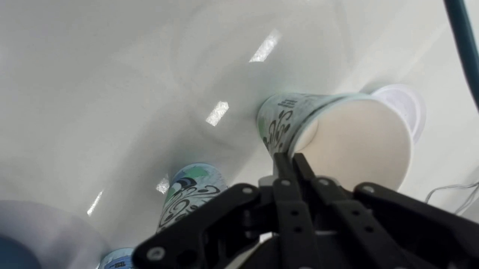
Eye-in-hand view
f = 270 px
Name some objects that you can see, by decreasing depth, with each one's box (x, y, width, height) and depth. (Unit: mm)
white plastic lid: [372, 84, 54, 59]; 310 mm
patterned paper cup: [157, 163, 70, 69]; 238 mm
patterned paper cup: [257, 93, 155, 96]; 215 mm

